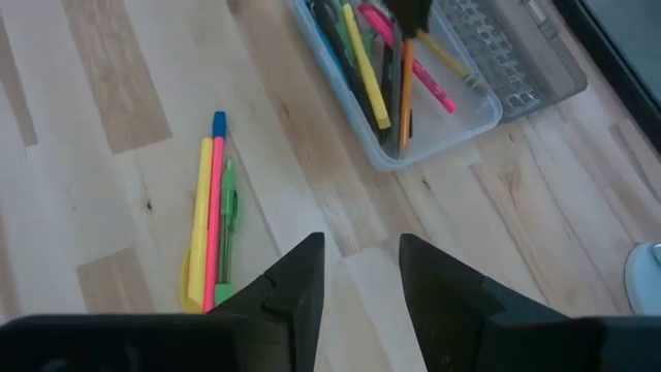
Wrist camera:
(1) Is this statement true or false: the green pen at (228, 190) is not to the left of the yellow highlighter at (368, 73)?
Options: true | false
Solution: false
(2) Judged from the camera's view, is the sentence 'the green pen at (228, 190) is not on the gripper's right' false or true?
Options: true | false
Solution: true
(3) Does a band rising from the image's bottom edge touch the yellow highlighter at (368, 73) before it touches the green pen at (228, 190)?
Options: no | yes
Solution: no
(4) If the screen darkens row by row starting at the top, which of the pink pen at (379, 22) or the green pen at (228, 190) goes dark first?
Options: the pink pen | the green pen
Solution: the pink pen
